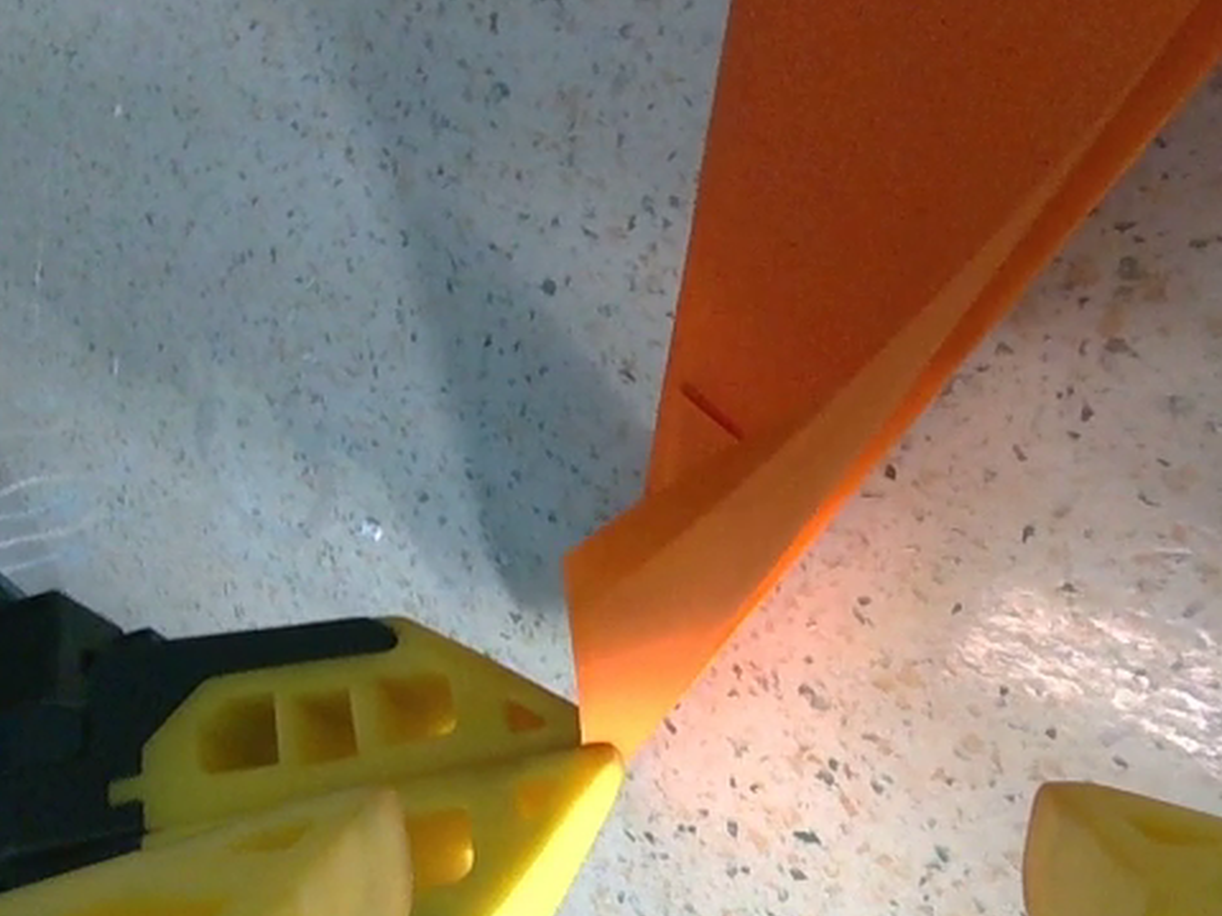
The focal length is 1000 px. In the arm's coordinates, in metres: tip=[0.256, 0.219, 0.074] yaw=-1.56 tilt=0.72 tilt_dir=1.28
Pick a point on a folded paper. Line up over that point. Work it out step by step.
Folded paper: pixel (952, 174)
Spot straight below the gripper: (1011, 613)
Error right in the image ≈ -0.011 m
Error up in the image ≈ 0.060 m
Image right, in the arm's axes = (cos(yaw), sin(yaw)) = (cos(-1.56), sin(-1.56)) = (0.011, -1.000)
Image up, in the arm's axes = (-sin(yaw), cos(yaw)) = (1.000, 0.011)
Move = error right * image right + error up * image up = -0.011 * (0.011, -1.000) + 0.060 * (1.000, 0.011) = (0.060, 0.012) m
Goal = tip + move = (0.256, 0.219) + (0.060, 0.012) = (0.316, 0.231) m
Length of the move = sqrt(0.060^2 + 0.012^2) = 0.061 m
Lined up before moving (within 0.02 m)? 0.061 >= 0.02, so no
